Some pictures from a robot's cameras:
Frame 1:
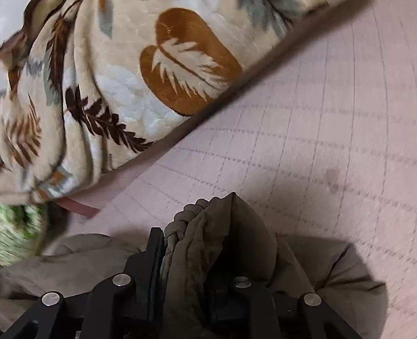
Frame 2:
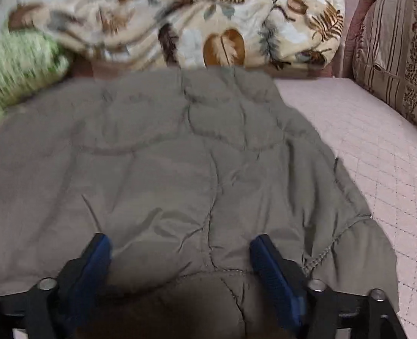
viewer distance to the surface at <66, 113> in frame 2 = 18.8 cm.
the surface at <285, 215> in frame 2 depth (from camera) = 13.2 cm.
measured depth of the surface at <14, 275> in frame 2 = 8.6 cm.
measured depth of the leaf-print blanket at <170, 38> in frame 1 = 21.8 cm.
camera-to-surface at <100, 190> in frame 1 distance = 41.3 cm.
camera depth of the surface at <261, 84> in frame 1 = 27.1 cm.
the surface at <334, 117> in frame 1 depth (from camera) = 19.3 cm.
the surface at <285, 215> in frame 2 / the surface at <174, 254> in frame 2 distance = 6.8 cm.
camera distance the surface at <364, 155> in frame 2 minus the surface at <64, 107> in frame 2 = 10.8 cm.
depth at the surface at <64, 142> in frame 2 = 15.9 cm.
